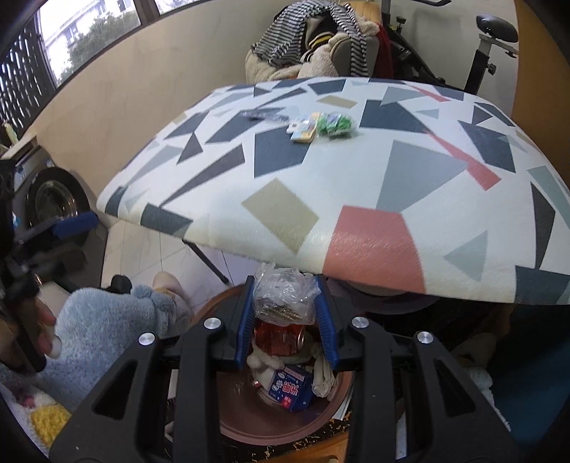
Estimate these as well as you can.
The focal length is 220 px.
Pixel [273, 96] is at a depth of four hundred sixty-five millimetres.
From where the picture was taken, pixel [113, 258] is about nine hundred eighty-five millimetres away.
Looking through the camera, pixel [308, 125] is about three hundred millimetres away.
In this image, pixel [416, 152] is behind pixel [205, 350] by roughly one hundred sixty-one millimetres.
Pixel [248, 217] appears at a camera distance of two hundred fifteen millimetres.
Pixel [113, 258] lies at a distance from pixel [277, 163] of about one thousand two hundred fifty-eight millimetres.
